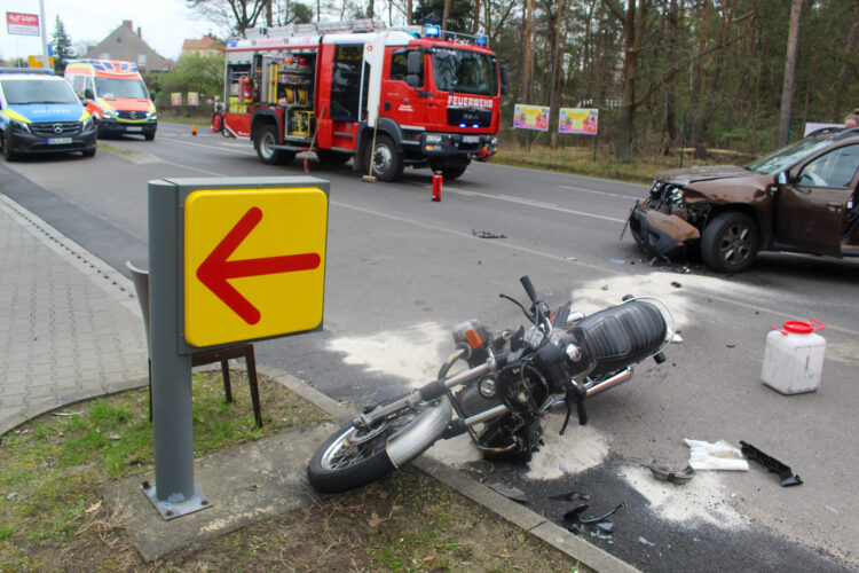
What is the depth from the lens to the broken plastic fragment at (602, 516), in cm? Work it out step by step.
Edges: (579, 522), (624, 505)
Real size parallel to the image plane ≈ 23.1 cm
Apparent size = sqrt((624 - 579)^2 + (522 - 505)^2) = 48 px
Focal length ≈ 720 px
Depth = focal length * real size / apparent size = 720 * 23.1 / 48 = 346.5 cm
